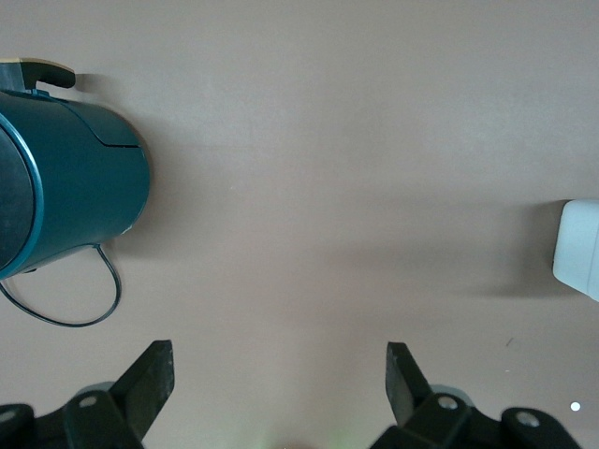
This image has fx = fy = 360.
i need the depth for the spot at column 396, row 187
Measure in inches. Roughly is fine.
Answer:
24 in.
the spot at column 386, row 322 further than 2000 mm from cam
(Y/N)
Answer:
N.
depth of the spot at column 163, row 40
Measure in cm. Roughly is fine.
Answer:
57 cm.
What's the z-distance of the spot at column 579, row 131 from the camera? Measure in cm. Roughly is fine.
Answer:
58 cm.
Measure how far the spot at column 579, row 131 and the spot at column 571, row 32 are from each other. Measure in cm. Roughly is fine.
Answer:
15 cm.
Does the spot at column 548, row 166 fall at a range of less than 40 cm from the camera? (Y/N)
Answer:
N.
